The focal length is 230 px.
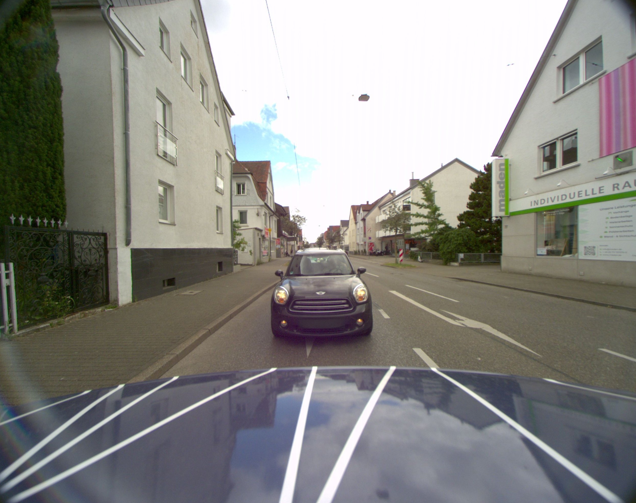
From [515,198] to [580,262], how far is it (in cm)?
437

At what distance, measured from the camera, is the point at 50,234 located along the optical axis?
4.55 m

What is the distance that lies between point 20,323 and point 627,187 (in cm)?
1659

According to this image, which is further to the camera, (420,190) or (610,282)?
(420,190)

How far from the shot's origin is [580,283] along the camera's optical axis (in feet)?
30.5

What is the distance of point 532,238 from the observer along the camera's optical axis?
1144 centimetres

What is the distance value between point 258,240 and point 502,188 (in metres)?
18.3

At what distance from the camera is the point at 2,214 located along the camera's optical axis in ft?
13.1

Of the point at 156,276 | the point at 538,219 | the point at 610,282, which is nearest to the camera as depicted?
the point at 156,276

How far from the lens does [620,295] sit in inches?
293

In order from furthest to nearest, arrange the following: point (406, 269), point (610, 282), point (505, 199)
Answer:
point (406, 269) > point (505, 199) > point (610, 282)

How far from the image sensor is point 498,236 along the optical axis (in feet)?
56.3

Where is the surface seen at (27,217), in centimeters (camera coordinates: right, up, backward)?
(-540, 64, -421)

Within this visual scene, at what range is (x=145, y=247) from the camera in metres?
6.77

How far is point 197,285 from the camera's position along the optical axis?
32.5 ft

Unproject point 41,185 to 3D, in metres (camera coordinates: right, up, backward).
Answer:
(-5.34, 1.26, -4.37)

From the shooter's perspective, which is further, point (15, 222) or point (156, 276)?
point (156, 276)

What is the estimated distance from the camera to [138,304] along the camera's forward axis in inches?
254

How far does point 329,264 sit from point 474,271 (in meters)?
13.0

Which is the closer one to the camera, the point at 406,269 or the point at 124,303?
the point at 124,303

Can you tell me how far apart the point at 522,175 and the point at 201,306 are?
619 inches

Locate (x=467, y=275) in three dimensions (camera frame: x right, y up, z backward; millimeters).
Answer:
(8484, -1344, -13252)

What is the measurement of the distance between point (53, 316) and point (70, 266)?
106 centimetres
